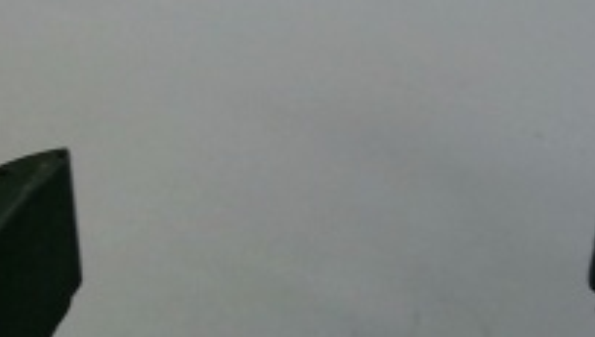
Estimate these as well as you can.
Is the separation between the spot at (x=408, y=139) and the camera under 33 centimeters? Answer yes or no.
Yes.
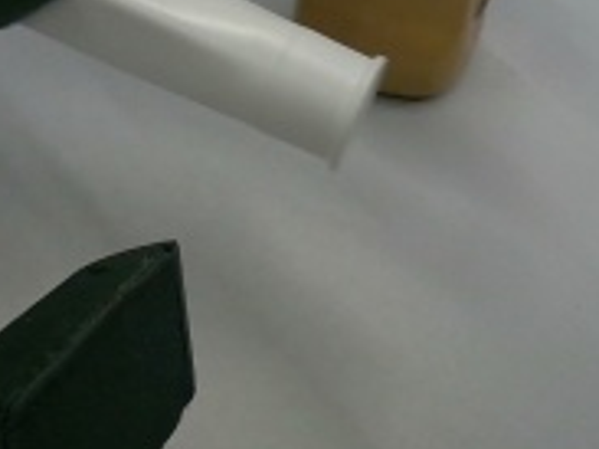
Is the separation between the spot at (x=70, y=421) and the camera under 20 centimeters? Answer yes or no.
Yes.
